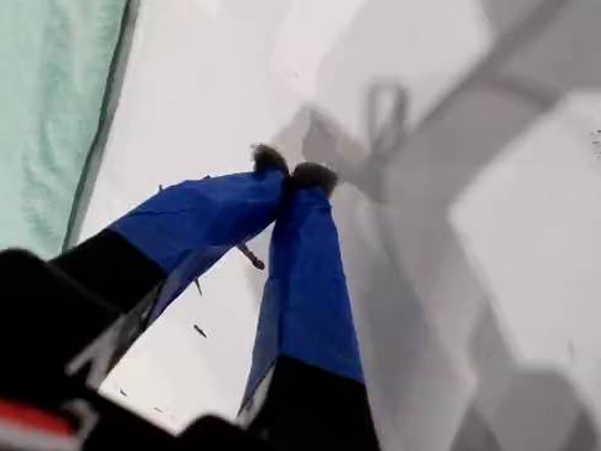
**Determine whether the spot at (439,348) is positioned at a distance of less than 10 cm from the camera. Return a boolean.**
false

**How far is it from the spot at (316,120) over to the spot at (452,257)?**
about 46 mm

